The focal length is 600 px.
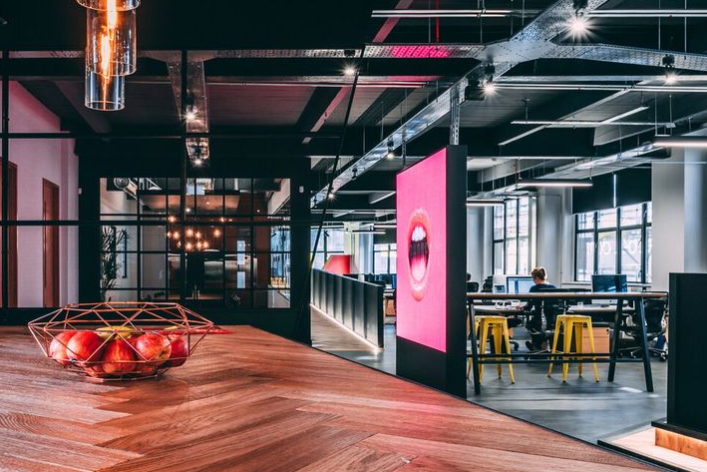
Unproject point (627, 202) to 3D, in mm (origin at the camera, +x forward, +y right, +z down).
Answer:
(12707, 5795, -716)

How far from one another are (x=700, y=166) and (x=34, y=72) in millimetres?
9982

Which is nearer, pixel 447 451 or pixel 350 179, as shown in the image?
pixel 447 451

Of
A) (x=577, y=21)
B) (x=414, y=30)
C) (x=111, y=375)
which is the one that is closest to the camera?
(x=111, y=375)

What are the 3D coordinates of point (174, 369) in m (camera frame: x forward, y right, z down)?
(1.37, -0.41, 0.31)

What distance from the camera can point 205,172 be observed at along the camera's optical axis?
385 inches

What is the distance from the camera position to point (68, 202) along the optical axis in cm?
879

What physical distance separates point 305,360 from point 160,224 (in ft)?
5.38

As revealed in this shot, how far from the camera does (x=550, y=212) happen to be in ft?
50.0

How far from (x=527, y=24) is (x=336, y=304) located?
1007 centimetres

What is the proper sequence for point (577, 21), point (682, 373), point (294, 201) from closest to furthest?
point (682, 373), point (577, 21), point (294, 201)

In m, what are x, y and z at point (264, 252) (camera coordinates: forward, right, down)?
(10.25, -1.52, 0.29)

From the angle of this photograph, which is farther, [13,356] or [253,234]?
[253,234]

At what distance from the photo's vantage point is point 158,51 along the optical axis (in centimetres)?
268

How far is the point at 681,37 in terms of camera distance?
6.09m

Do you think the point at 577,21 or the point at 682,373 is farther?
the point at 577,21

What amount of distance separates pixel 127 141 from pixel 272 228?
349cm

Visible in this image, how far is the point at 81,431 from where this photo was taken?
894mm

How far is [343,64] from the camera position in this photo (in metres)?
4.95

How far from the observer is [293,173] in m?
9.85

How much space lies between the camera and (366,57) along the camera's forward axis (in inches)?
199

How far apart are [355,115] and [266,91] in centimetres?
230

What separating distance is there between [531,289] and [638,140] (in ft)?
11.8
